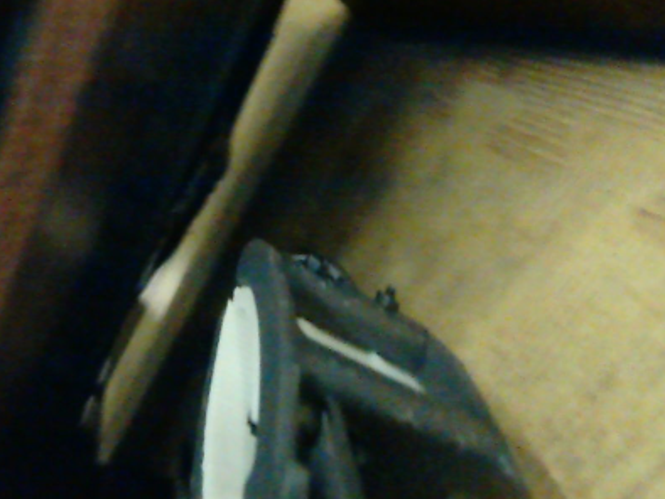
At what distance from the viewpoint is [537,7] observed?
0.529 ft

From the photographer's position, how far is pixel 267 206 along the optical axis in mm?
331

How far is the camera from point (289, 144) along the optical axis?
1.111ft

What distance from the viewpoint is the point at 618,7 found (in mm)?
136

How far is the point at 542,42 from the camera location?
17.6cm

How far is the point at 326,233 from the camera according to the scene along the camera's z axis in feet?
0.82

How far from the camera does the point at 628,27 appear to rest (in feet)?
0.46
